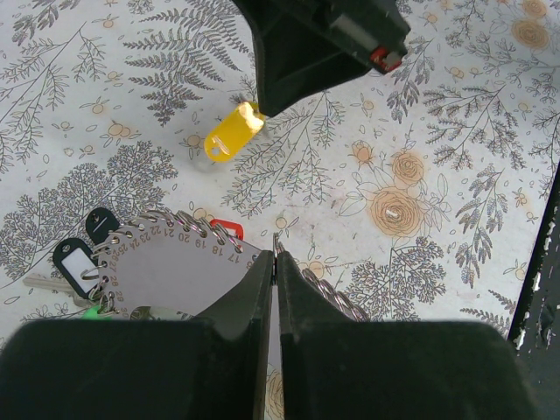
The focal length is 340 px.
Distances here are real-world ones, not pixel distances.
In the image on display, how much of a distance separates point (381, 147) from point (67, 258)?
243 mm

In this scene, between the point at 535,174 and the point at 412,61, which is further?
the point at 412,61

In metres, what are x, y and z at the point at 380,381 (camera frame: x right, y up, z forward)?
(0.009, -0.015, 0.030)

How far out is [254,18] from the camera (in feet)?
0.468

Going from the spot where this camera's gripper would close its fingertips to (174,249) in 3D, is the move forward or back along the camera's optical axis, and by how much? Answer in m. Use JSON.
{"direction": "forward", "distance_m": 0.019}

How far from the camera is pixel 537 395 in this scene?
0.730ft

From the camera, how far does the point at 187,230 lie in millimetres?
163

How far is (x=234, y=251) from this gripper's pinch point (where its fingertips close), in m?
0.023

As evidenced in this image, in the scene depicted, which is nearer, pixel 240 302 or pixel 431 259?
pixel 240 302

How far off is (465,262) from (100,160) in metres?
0.279

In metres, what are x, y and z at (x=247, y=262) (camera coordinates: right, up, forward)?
(-0.017, -0.023, 0.161)

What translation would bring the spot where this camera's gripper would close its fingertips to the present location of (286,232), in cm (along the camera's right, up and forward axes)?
(0.7, 0.6, 9.5)

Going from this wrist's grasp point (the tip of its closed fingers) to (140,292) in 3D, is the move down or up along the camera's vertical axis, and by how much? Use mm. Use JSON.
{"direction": "down", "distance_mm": 24}

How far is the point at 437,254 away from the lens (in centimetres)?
25.0

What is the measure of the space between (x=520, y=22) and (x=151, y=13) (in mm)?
364

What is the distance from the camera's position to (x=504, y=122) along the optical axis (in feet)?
0.981

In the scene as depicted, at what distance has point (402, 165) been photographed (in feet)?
0.896

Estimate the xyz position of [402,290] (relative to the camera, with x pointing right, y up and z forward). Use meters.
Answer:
(0.085, -0.054, 0.239)

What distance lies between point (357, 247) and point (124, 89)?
0.722ft

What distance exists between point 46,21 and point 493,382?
14.96 inches

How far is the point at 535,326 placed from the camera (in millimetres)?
238

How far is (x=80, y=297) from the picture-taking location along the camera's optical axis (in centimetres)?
21.5

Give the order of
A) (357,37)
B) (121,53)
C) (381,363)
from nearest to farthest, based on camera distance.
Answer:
(381,363) < (357,37) < (121,53)

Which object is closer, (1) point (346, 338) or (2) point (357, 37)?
(1) point (346, 338)

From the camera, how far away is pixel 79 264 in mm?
220

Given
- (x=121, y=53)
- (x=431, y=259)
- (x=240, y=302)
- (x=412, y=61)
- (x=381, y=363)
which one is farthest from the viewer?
(x=412, y=61)

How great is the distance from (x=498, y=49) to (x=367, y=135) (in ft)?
0.587
